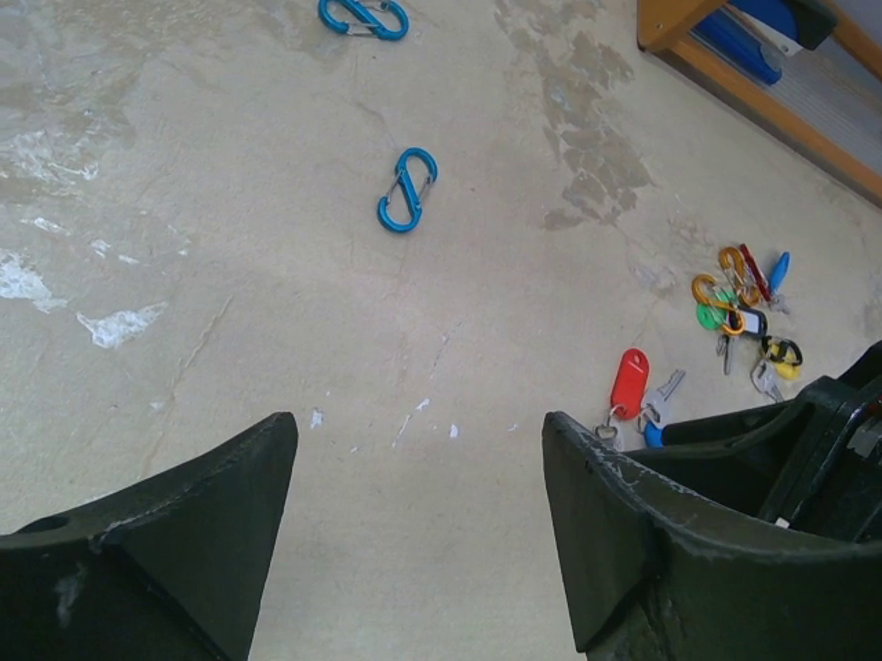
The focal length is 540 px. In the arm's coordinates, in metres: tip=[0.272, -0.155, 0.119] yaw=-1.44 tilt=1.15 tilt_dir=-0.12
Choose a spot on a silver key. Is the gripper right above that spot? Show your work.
Silver key: at (656, 406)
Spot straight below the gripper: (310, 442)
Offset right in the image ≈ 0.222 m
Offset up in the image ≈ 0.028 m
Image right, in the arm's axes = (cos(yaw), sin(yaw)) = (cos(-1.44), sin(-1.44)) = (0.130, -0.991)
Image up, in the arm's axes = (-sin(yaw), cos(yaw)) = (0.991, 0.130)
Move = offset right · image right + offset up · image up = 0.222 · (0.130, -0.991) + 0.028 · (0.991, 0.130) = (0.057, -0.216) m
Goal = tip + move = (0.272, -0.155) + (0.057, -0.216) = (0.329, -0.371) m
Distance to move = √(0.057² + (-0.216)²) = 0.223 m
Lined up (within 0.02 m)? 0.223 ≥ 0.02, so no
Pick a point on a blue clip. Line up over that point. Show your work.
Blue clip: at (403, 178)
Spot straight below the gripper: (310, 442)
Offset right in the image ≈ 0.036 m
Offset up in the image ≈ 0.136 m
Image right, in the arm's axes = (cos(yaw), sin(yaw)) = (cos(-1.44), sin(-1.44)) = (0.130, -0.991)
Image up, in the arm's axes = (-sin(yaw), cos(yaw)) = (0.991, 0.130)
Move = offset right · image right + offset up · image up = 0.036 · (0.130, -0.991) + 0.136 · (0.991, 0.130) = (0.139, -0.018) m
Goal = tip + move = (0.272, -0.155) + (0.139, -0.018) = (0.411, -0.173) m
Distance to move = √(0.139² + (-0.018)²) = 0.140 m
Already lined up (within 0.02 m)? 0.140 ≥ 0.02, so no
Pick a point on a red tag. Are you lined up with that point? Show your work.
Red tag: at (631, 378)
Spot straight below the gripper: (310, 442)
Offset right in the image ≈ 0.200 m
Offset up in the image ≈ 0.045 m
Image right, in the arm's axes = (cos(yaw), sin(yaw)) = (cos(-1.44), sin(-1.44)) = (0.130, -0.991)
Image up, in the arm's axes = (-sin(yaw), cos(yaw)) = (0.991, 0.130)
Move = offset right · image right + offset up · image up = 0.200 · (0.130, -0.991) + 0.045 · (0.991, 0.130) = (0.071, -0.192) m
Goal = tip + move = (0.272, -0.155) + (0.071, -0.192) = (0.343, -0.347) m
Distance to move = √(0.071² + (-0.192)²) = 0.205 m
Lined up (within 0.02 m)? 0.205 ≥ 0.02, so no
